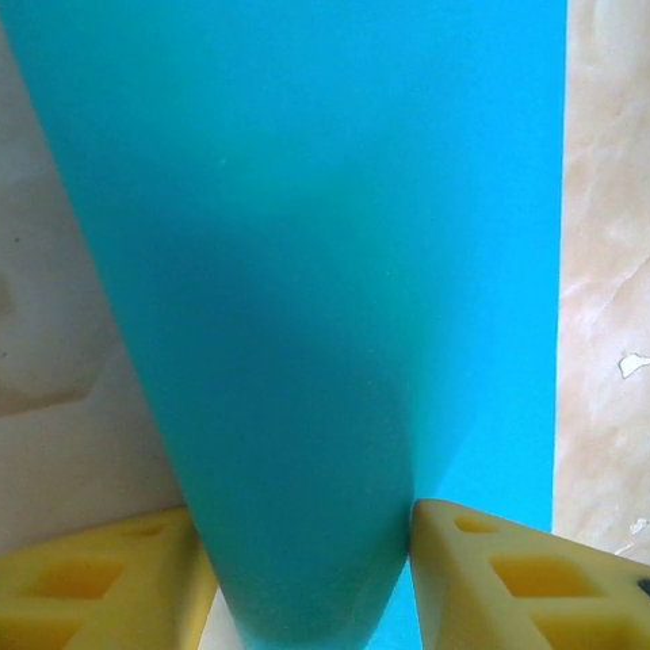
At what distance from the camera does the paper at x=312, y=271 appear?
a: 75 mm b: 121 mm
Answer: a: 75 mm
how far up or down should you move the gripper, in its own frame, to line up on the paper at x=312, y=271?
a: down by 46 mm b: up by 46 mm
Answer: b: up by 46 mm
